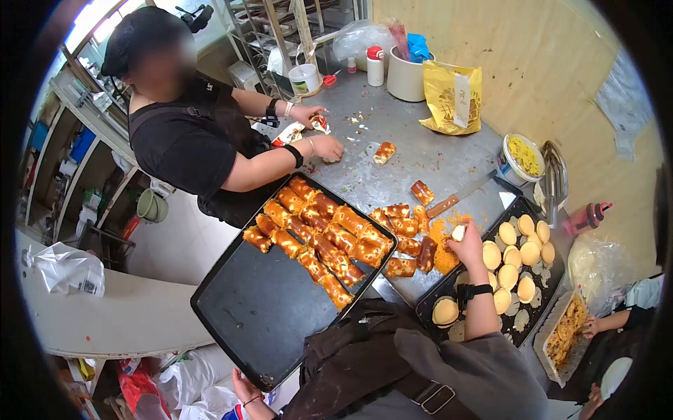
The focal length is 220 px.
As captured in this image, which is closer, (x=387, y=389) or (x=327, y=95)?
(x=387, y=389)

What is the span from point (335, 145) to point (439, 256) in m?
0.461

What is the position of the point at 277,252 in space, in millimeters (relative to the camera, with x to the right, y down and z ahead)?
(-192, 105, 615)

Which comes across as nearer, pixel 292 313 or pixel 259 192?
pixel 292 313

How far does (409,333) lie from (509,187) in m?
0.682

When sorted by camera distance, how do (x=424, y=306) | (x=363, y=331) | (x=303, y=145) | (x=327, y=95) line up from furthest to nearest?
(x=327, y=95) > (x=303, y=145) > (x=424, y=306) > (x=363, y=331)

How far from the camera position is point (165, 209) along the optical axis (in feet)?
5.148

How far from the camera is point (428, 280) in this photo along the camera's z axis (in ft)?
1.878

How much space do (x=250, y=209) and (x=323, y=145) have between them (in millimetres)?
325

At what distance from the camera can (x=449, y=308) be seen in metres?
0.495

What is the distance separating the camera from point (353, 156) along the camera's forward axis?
2.378ft

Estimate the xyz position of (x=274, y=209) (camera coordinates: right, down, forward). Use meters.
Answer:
(-0.203, -0.022, 0.629)

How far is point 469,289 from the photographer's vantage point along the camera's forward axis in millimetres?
416

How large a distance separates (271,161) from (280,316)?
42.2 cm

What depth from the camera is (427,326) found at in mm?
500

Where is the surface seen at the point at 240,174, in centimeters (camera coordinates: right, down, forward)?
(-24.7, -10.2, 47.9)

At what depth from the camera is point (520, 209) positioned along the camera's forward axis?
0.593 meters

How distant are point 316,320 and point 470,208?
1.924 ft

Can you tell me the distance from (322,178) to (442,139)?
1.562ft

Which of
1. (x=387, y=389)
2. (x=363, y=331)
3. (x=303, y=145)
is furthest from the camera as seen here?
(x=303, y=145)

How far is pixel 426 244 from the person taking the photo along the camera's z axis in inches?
22.83

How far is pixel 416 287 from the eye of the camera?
568 millimetres

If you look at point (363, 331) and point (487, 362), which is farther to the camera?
point (363, 331)
